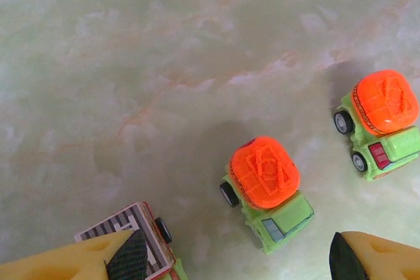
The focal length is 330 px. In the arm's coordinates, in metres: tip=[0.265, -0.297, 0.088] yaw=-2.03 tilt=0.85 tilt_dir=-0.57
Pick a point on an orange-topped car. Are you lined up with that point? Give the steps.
Orange-topped car: pixel (265, 175)
Where the gripper would land if lowered straight down: (223, 230)
Error right in the picture ≈ 0.015 m
Error up in the picture ≈ 0.022 m
Picture right, in the arm's axes = (cos(yaw), sin(yaw)) = (cos(-2.03), sin(-2.03)) = (-0.443, -0.896)
Picture up, in the arm's axes = (-sin(yaw), cos(yaw)) = (0.896, -0.443)
Move = error right · picture right + error up · picture up = 0.015 · (-0.443, -0.896) + 0.022 · (0.896, -0.443) = (0.013, -0.023) m
Target = tip + move = (0.265, -0.297) + (0.013, -0.023) = (0.278, -0.320) m
Length of the move = √(0.013² + (-0.023)²) = 0.026 m
Lined up (within 0.02 m)? 0.026 ≥ 0.02, so no
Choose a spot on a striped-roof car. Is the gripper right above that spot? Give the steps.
Striped-roof car: pixel (156, 251)
Where the gripper would land if lowered straight down: (223, 230)
Error right in the picture ≈ -0.027 m
Error up in the picture ≈ -0.009 m
Picture right, in the arm's axes = (cos(yaw), sin(yaw)) = (cos(-2.03), sin(-2.03)) = (-0.443, -0.896)
Picture up, in the arm's axes = (-sin(yaw), cos(yaw)) = (0.896, -0.443)
Move = error right · picture right + error up · picture up = -0.027 · (-0.443, -0.896) + (-0.009) · (0.896, -0.443) = (0.004, 0.028) m
Target = tip + move = (0.265, -0.297) + (0.004, 0.028) = (0.269, -0.269) m
Length of the move = √(0.004² + 0.028²) = 0.028 m
Lined up (within 0.02 m)? 0.028 ≥ 0.02, so no
